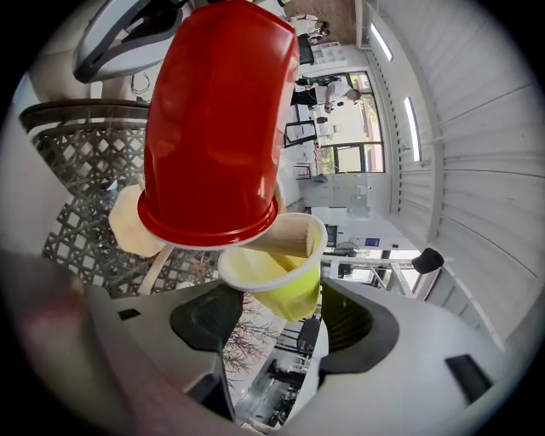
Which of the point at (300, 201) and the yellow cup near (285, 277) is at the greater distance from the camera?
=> the point at (300, 201)
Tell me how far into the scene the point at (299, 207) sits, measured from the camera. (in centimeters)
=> 360 cm
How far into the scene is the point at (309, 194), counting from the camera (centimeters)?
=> 379 cm
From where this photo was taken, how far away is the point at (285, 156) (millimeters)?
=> 2975 mm
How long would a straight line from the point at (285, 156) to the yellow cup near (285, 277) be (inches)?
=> 129 in
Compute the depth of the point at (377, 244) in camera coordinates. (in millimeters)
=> 3479 mm
